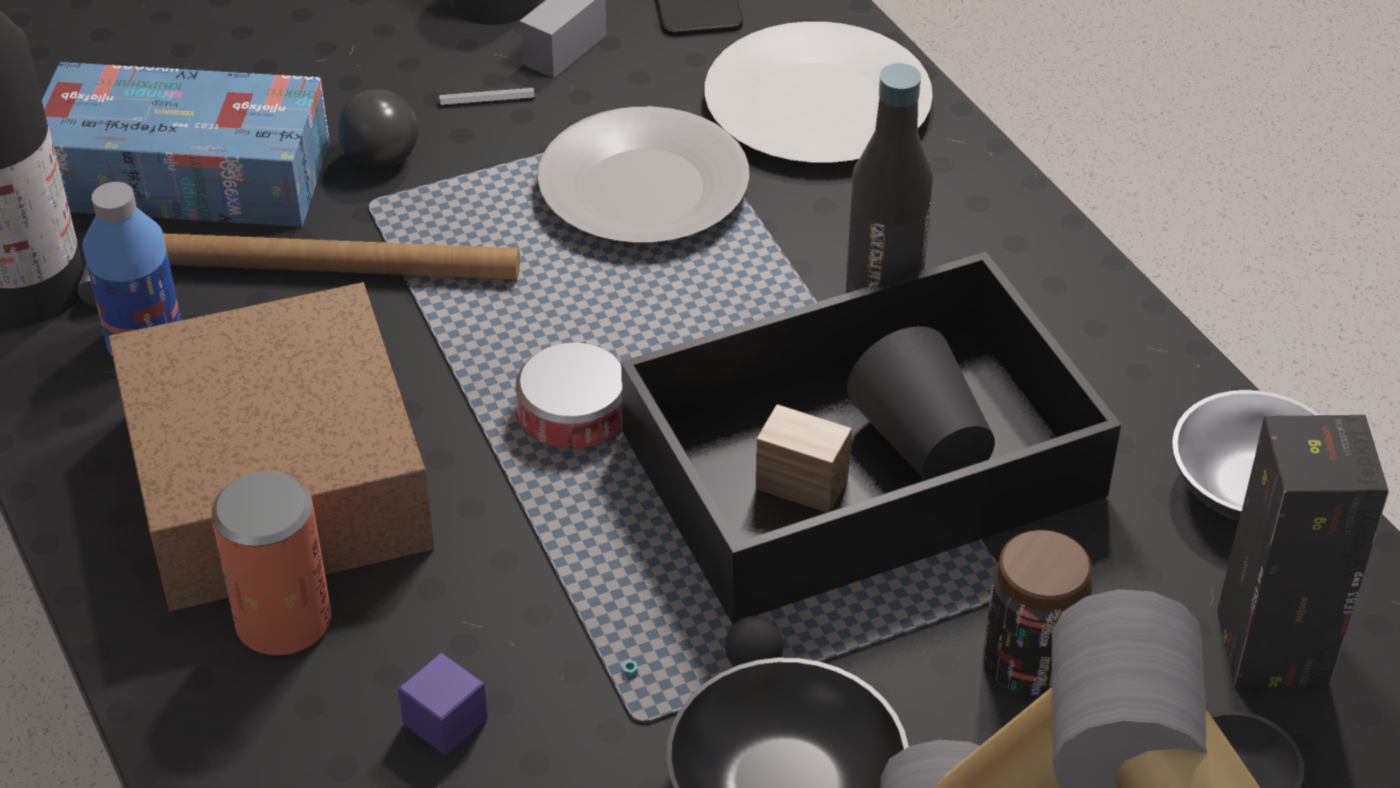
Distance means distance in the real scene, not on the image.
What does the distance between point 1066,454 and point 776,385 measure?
0.792ft

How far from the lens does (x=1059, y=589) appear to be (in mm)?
1532

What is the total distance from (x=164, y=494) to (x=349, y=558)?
13.8 cm

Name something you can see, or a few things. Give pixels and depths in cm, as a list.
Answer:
- ball (753, 641): 158.4 cm
- can (570, 396): 175.0 cm

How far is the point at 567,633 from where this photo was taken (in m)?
1.64

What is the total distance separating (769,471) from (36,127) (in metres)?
0.60

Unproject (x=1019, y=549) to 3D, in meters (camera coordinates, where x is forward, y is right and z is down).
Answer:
(1.556, 0.210, 0.102)

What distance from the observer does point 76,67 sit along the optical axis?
6.484ft

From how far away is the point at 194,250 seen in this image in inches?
74.17

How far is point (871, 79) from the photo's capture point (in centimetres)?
207.3

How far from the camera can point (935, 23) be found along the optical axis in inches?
135.85

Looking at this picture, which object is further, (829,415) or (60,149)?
(60,149)

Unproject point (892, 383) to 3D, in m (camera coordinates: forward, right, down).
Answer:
(1.706, 0.138, -0.008)

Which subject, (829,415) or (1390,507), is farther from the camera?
(1390,507)

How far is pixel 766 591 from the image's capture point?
1634 mm

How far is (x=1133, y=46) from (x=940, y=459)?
6.120 ft

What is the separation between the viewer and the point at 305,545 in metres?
1.56

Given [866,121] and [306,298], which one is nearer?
[306,298]
